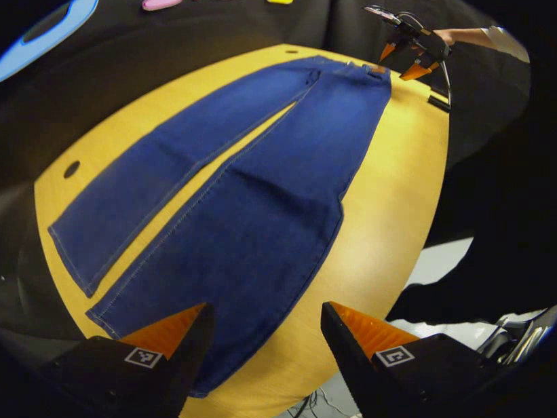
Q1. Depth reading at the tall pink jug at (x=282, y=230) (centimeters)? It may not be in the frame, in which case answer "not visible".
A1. not visible

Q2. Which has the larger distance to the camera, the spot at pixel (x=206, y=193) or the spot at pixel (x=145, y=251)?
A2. The spot at pixel (x=206, y=193).

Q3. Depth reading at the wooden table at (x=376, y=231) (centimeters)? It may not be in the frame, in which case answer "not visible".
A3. 24.9 cm.

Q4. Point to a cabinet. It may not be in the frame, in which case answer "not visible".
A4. not visible

